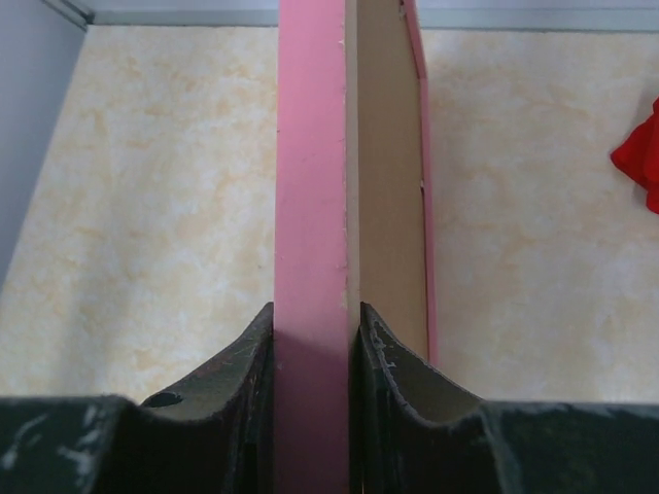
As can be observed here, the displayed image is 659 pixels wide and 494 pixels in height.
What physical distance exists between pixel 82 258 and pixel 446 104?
1.764 feet

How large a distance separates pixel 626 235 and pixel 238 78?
479mm

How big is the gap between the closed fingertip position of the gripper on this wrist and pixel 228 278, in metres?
0.406

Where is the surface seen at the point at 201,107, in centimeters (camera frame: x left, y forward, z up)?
(17.3, 60.3, 18.9)

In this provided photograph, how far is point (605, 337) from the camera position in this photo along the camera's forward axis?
0.373 m

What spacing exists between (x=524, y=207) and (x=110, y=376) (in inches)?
21.33

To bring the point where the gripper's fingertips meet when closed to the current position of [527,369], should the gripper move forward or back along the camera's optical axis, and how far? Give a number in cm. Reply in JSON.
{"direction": "forward", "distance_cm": 24.3}

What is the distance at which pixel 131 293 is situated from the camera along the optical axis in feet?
1.952

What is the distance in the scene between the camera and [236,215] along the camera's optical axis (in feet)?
1.797

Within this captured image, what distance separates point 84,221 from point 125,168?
10.2cm

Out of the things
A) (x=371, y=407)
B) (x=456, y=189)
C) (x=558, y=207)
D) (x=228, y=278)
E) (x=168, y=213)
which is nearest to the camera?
(x=371, y=407)

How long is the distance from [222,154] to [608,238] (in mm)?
439

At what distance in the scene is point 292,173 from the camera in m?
0.120

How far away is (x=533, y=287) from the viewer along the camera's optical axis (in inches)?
15.83

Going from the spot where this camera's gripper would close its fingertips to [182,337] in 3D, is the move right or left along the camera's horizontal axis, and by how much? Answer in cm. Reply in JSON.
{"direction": "left", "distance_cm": 17.8}

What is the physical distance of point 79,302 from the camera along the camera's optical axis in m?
0.630

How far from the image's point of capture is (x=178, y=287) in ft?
1.851

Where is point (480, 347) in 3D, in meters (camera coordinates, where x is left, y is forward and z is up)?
(-0.140, 0.411, -0.093)

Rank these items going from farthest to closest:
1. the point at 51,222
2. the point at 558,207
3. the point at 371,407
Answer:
1. the point at 51,222
2. the point at 558,207
3. the point at 371,407

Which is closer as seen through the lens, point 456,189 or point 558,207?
point 558,207

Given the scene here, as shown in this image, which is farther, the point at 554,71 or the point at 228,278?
the point at 228,278

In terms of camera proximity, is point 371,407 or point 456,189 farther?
point 456,189

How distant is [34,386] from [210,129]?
1.473 ft

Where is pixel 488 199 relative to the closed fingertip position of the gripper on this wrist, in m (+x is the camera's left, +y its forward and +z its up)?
(-0.157, 0.283, 0.068)

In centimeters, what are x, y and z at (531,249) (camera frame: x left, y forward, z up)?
(-18.7, 40.9, -0.2)

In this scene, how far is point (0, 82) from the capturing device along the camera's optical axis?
27.16 inches

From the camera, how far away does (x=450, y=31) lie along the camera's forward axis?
0.480 m
